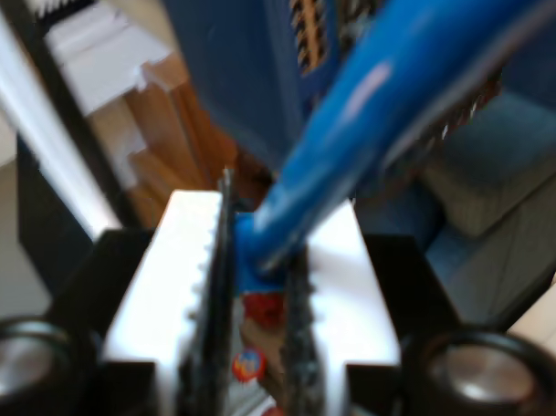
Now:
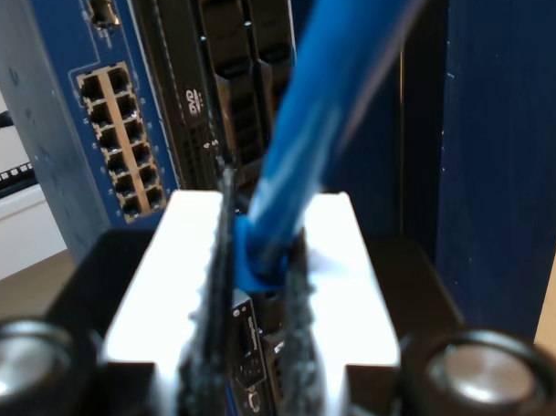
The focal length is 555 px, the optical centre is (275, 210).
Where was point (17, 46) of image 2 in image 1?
out of view
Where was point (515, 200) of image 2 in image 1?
out of view
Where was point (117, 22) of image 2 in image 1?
out of view
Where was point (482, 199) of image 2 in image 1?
out of view
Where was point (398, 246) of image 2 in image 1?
on the gripper
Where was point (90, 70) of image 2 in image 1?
out of view
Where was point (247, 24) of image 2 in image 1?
out of view
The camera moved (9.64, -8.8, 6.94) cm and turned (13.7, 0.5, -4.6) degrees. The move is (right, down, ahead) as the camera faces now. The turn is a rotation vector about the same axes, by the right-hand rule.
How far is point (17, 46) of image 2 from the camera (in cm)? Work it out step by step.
In image 1: out of view, so can't triangulate
Estimated depth ≈ 31.3 cm
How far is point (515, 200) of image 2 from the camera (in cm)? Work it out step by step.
In image 1: out of view, so can't triangulate
Estimated depth ≈ 42.5 cm
